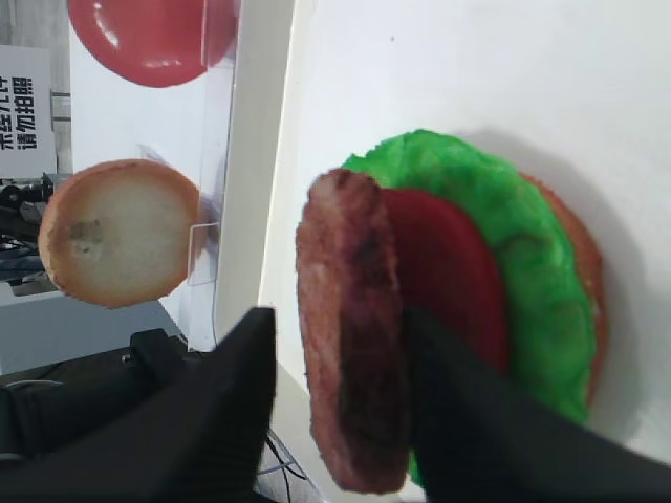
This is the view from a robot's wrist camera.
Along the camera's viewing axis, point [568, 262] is 12.8 centimetres out.
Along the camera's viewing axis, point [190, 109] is 36.1 centimetres out.
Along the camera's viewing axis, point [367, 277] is 10.9 centimetres out.
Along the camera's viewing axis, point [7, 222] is 105.2 centimetres out.
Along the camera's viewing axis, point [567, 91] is 14.8 centimetres out.
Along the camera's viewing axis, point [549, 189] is 15.4 centimetres out.
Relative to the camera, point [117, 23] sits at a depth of 25.3 centimetres.
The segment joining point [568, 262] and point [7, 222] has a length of 117.9 centimetres.
